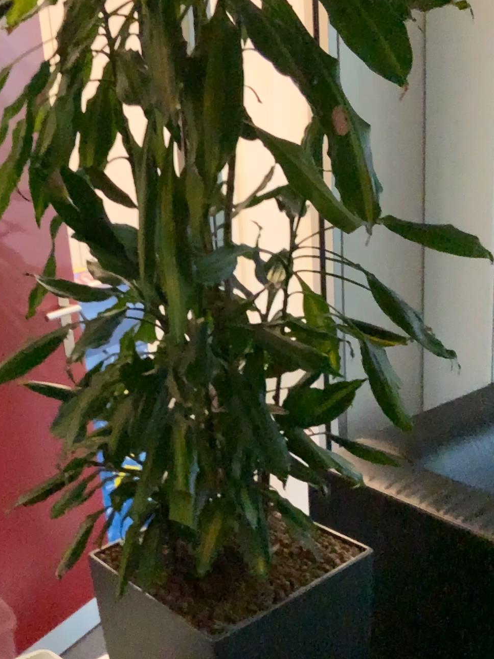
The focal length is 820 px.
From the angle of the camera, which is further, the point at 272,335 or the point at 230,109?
the point at 272,335

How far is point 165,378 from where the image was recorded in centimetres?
116

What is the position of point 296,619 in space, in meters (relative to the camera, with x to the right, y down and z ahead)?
(0.09, 0.50, 1.41)

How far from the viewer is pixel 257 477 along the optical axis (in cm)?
133

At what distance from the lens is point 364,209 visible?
1.01 meters

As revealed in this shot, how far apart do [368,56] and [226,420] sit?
519mm

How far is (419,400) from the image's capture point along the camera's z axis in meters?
2.66

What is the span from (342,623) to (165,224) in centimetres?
86

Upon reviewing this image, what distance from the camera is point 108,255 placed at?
1279mm

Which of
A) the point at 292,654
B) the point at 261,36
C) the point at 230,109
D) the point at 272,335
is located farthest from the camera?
the point at 292,654

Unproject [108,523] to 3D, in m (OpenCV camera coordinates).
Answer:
(-0.24, 0.34, 1.42)

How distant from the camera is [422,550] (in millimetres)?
1896

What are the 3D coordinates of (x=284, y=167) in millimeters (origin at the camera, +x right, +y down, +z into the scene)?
(51, -222, 1146)

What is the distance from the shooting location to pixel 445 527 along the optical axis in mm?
1817

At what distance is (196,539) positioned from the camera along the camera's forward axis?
1333 mm

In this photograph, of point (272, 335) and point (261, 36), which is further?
point (272, 335)

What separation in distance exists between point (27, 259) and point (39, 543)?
0.83 m

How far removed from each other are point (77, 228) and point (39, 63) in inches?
9.7

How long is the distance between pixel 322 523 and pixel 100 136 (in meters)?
1.08

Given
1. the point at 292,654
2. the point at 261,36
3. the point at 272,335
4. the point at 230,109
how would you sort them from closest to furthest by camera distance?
the point at 230,109 → the point at 261,36 → the point at 272,335 → the point at 292,654

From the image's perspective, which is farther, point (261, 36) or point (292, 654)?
point (292, 654)

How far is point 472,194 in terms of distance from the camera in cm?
255

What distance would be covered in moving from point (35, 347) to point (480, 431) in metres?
1.57
